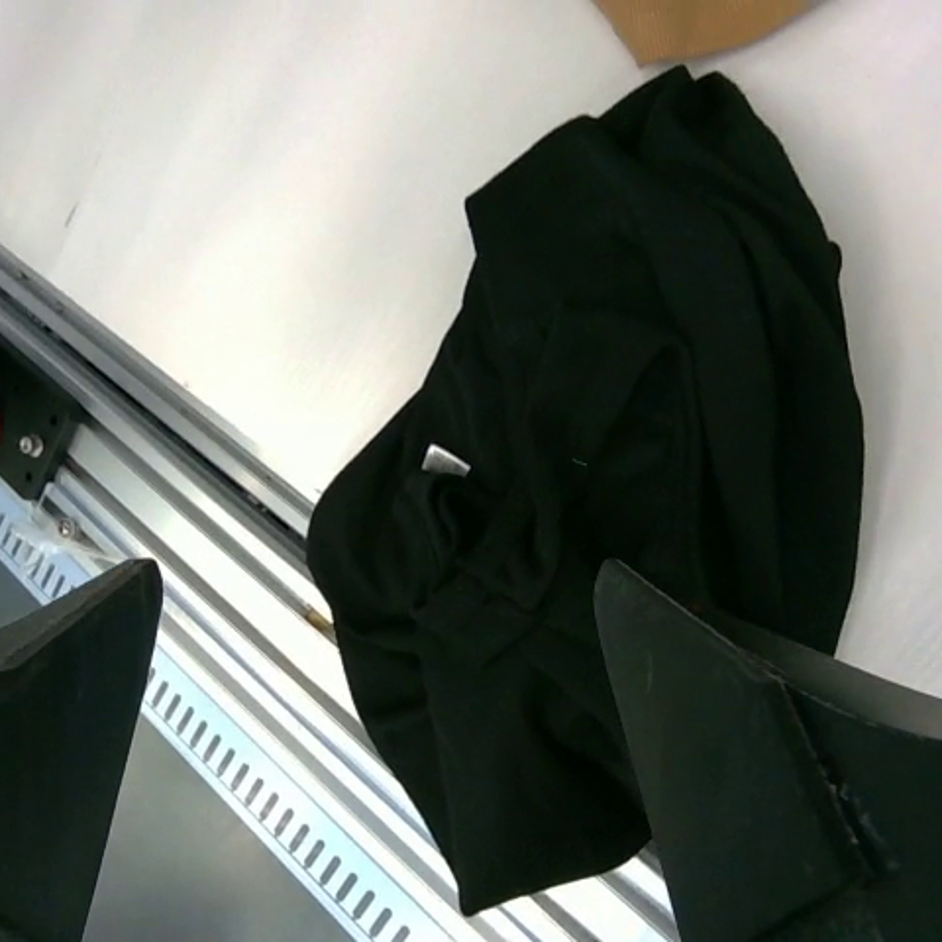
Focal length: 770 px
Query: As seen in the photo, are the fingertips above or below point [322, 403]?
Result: below
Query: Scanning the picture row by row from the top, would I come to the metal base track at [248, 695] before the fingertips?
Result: no
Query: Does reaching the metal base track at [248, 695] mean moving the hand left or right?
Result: left
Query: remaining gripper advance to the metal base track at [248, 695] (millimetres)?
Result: 90
